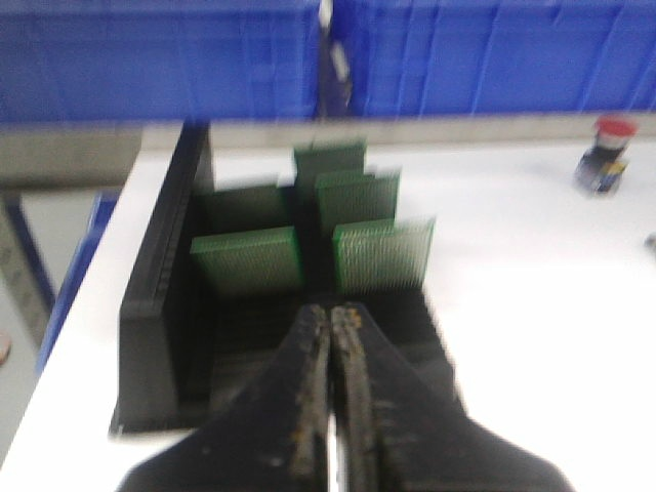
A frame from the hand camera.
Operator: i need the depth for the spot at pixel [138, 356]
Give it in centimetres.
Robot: 25.6 cm
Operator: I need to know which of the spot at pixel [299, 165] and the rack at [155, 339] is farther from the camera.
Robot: the spot at pixel [299, 165]
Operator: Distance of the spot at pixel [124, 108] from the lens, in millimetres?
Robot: 556 mm
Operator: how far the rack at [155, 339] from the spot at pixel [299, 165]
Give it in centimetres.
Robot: 20.0 cm
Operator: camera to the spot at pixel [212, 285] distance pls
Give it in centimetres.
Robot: 33.5 cm
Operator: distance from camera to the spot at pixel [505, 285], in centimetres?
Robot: 40.6 cm
